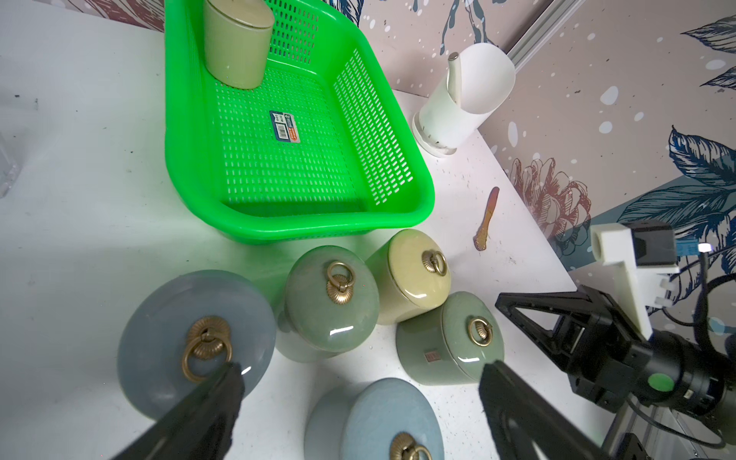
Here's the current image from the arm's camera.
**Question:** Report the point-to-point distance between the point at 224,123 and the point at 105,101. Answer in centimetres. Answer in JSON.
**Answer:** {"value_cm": 11.3}

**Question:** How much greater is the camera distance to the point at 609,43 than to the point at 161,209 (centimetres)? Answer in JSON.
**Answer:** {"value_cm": 29.9}

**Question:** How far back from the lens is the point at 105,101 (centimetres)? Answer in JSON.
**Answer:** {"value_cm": 27.5}

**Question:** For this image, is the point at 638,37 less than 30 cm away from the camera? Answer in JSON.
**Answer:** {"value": false}

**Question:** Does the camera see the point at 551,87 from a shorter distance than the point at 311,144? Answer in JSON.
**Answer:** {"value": false}

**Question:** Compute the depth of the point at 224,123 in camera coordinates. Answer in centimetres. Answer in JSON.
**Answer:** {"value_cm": 33.0}

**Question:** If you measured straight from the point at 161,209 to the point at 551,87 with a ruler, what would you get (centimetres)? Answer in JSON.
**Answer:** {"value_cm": 83.3}

